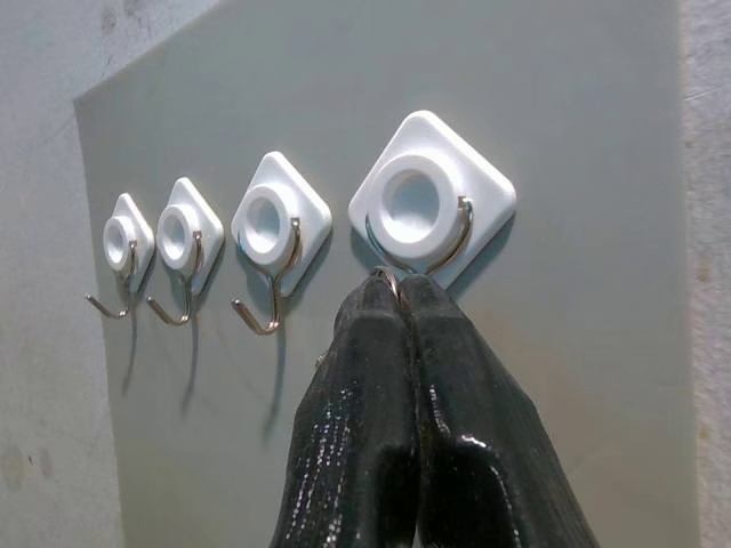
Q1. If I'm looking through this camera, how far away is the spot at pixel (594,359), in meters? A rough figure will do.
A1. 0.11 m

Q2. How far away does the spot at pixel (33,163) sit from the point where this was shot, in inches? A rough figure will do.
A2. 13 in

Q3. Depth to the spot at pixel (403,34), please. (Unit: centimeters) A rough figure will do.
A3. 14 cm

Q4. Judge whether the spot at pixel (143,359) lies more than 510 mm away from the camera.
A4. nope

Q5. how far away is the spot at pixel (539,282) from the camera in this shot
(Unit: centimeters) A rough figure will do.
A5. 12 cm

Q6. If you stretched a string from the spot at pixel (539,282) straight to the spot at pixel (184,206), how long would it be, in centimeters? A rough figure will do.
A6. 16 cm

